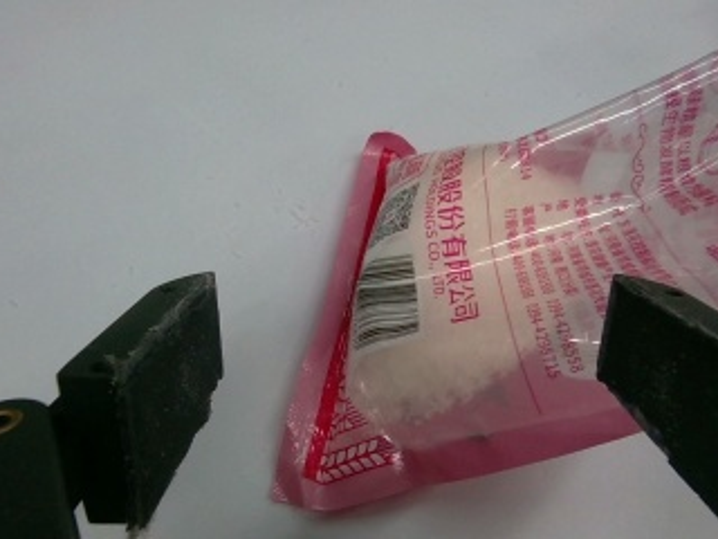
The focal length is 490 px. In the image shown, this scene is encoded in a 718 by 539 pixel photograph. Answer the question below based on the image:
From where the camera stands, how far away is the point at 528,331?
0.124m

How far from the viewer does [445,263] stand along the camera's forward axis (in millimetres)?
139

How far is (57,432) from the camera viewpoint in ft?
0.212

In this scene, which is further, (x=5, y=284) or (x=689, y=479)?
(x=5, y=284)

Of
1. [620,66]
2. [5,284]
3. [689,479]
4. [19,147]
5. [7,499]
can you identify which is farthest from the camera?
[620,66]

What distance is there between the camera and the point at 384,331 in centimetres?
13.7

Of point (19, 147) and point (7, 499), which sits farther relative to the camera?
point (19, 147)

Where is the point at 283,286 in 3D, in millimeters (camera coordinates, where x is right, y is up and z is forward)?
(-28, -6, 185)

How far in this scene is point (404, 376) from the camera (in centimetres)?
13.3

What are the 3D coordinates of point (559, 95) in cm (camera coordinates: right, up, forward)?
(11.9, 10.3, 28.4)

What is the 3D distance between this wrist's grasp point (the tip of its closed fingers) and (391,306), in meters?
0.027

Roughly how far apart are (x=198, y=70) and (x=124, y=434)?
0.243 meters

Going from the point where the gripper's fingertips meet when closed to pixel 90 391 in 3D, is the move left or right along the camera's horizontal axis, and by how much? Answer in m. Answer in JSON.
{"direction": "left", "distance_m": 0.047}

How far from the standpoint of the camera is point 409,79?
0.912 ft

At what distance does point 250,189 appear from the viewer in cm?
21.3

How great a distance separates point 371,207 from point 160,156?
0.099 m

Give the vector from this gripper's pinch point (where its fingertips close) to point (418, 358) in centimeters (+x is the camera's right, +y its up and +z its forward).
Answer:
(0.4, -1.8, 1.9)

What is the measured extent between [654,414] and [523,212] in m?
0.074

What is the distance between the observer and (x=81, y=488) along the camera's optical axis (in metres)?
0.067

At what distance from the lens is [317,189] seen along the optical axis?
21.7cm

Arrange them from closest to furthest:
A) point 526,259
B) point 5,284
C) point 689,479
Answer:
1. point 689,479
2. point 526,259
3. point 5,284

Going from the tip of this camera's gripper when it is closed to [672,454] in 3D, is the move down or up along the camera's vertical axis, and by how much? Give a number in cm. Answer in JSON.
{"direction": "down", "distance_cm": 2.4}

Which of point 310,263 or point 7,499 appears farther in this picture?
point 310,263

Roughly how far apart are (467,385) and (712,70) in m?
0.116

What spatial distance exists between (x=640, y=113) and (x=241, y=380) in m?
0.149

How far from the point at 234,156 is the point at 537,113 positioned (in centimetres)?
16.8

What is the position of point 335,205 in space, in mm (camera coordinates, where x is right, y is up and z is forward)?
(-10, 28, 213)
